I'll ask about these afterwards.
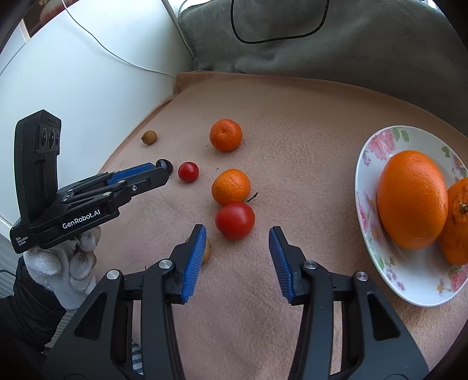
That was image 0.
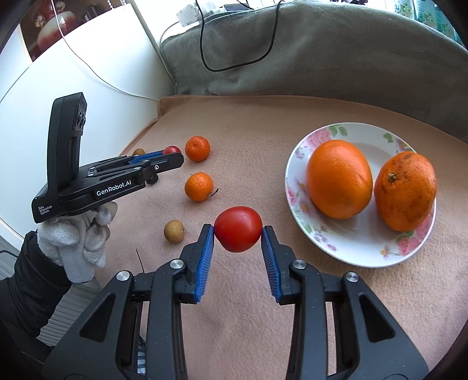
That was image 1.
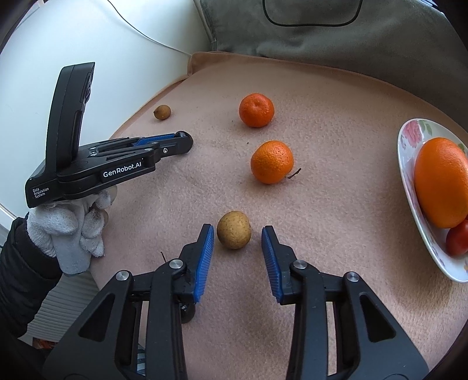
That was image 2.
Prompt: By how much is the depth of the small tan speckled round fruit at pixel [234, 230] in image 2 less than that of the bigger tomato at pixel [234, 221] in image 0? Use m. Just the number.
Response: 0.024

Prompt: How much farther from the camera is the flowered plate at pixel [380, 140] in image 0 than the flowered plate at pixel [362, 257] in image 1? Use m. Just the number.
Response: 0.022

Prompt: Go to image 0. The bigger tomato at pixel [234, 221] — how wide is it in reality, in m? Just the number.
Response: 0.033

